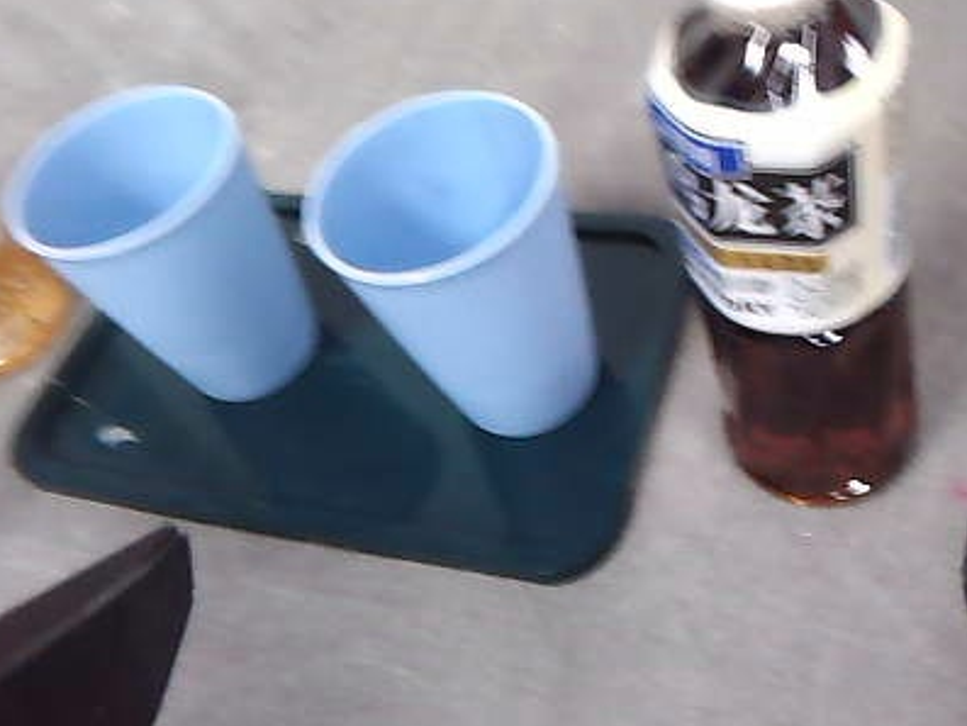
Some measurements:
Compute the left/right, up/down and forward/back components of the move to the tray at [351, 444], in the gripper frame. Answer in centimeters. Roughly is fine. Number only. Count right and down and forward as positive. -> [-9, 13, 27]
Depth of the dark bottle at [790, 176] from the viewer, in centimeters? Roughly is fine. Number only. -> 25
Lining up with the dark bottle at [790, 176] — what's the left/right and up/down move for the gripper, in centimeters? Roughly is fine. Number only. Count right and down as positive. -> [5, -1]
